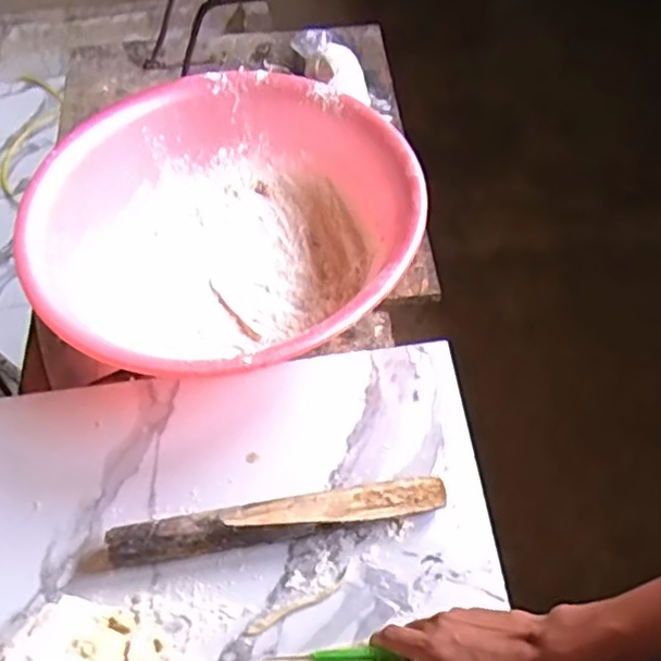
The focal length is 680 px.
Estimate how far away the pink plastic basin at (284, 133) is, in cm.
75.3
